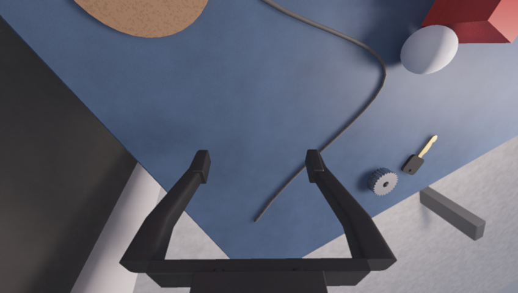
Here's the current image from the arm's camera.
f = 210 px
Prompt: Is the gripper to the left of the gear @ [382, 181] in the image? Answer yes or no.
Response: Yes

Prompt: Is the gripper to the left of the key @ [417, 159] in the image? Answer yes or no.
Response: Yes

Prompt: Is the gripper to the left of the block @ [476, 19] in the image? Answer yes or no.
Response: Yes

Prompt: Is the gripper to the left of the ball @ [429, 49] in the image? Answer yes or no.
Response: Yes

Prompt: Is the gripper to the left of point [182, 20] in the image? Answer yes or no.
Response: No

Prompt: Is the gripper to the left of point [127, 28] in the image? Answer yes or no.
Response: No

